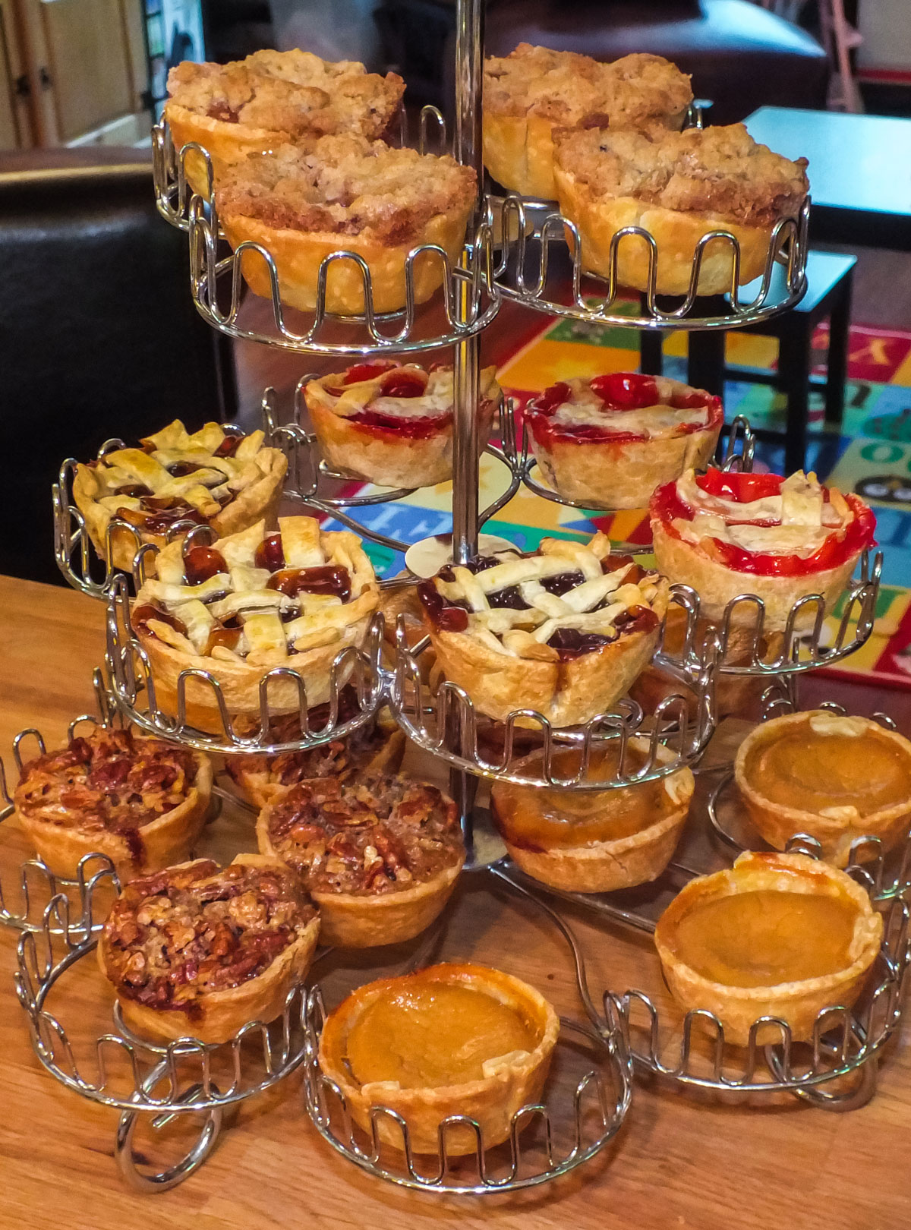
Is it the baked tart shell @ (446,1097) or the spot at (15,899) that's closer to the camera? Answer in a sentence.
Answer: When the baked tart shell @ (446,1097) and the spot at (15,899) are compared by distance to the camera, the closer is the baked tart shell @ (446,1097).
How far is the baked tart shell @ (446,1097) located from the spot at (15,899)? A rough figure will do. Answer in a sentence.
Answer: A string stretched from the baked tart shell @ (446,1097) to the spot at (15,899) would measure 0.21 m.
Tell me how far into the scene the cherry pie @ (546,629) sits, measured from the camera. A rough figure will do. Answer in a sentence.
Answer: In this image, the depth of the cherry pie @ (546,629) is roughly 0.70 m.
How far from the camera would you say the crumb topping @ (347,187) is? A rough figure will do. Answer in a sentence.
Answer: Along the camera's viewing axis, the crumb topping @ (347,187) is 0.74 m out.
